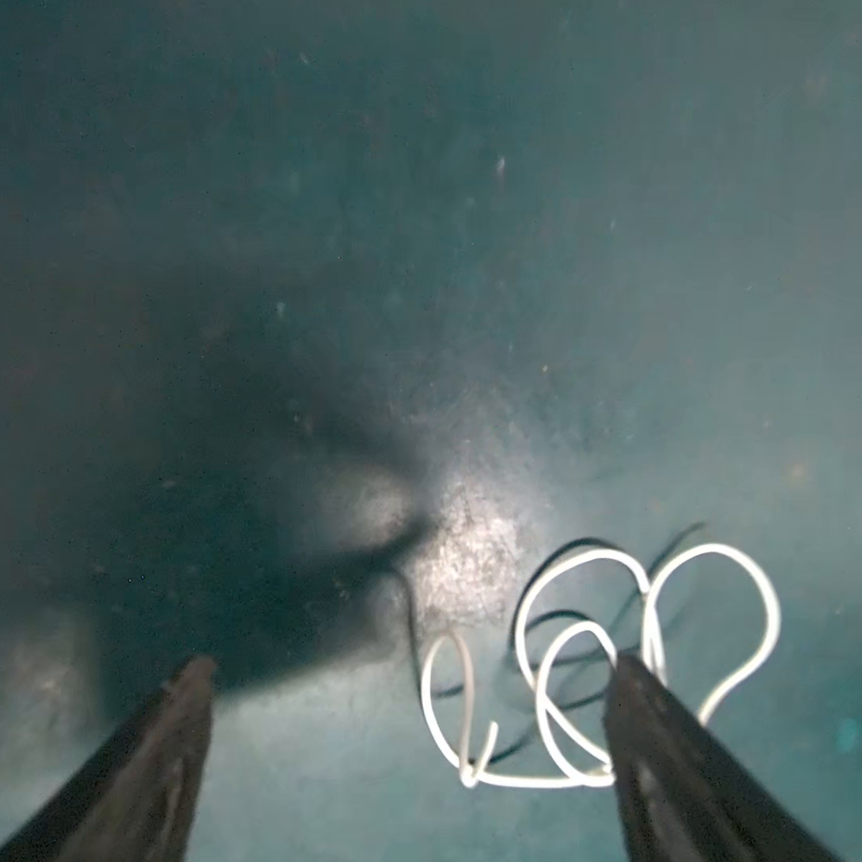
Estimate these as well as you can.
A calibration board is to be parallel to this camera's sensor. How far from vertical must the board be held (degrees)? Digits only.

67

